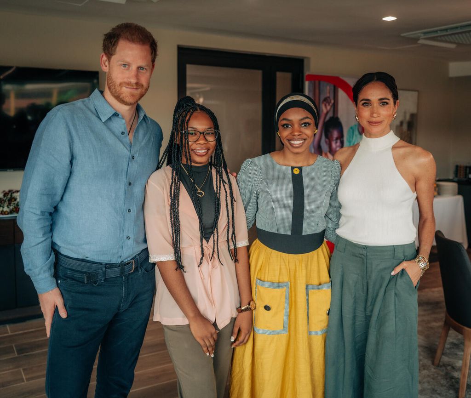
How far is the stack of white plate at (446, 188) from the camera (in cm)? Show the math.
Edges: (437, 188), (458, 188)
Physical size ≈ 24.2 cm
Apparent size = 458 - 437 = 21 px
Focal length ≈ 450 px
Distance = focal length × physical size / apparent size = 450 × 24.2 / 21 = 518.6 cm
